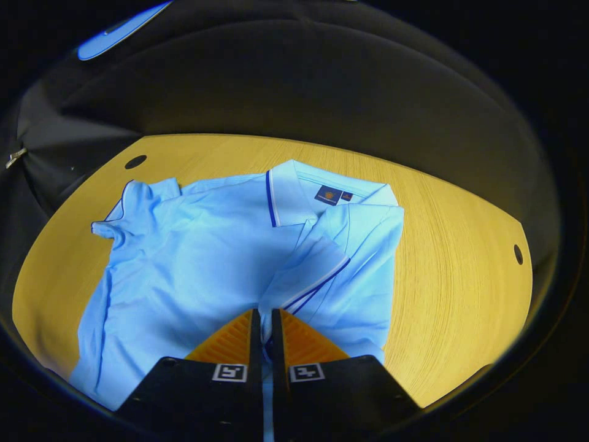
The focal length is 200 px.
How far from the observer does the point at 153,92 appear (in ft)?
0.737

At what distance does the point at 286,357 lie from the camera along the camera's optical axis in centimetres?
7.6

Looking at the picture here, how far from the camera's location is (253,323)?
4.39 inches

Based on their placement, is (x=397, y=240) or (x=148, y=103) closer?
(x=397, y=240)

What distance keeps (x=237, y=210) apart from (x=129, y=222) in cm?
13.8

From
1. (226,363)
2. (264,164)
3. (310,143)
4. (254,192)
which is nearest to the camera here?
(226,363)

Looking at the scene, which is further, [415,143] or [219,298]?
[415,143]

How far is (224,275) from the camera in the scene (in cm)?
16.2

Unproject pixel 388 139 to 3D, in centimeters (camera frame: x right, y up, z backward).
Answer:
(15.6, 14.8, -26.8)

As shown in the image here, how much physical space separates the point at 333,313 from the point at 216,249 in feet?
0.415

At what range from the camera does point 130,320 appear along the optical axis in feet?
0.360

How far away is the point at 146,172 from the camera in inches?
10.08

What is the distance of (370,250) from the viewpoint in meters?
0.185

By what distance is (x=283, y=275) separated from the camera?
0.529 feet

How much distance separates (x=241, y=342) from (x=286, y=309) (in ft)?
0.185

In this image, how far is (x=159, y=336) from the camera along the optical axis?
10.8cm

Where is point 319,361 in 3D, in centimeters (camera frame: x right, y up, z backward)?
(1.6, -7.6, -7.1)

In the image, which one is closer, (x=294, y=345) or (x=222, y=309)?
(x=294, y=345)

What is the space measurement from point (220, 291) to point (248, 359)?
90mm

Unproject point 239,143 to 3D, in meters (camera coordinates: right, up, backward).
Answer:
(-0.094, 0.159, -0.321)

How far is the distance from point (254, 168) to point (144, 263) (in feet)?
0.674

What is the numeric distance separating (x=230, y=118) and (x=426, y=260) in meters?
0.390

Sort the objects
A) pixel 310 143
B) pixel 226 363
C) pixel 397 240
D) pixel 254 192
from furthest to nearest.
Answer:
pixel 310 143, pixel 254 192, pixel 397 240, pixel 226 363
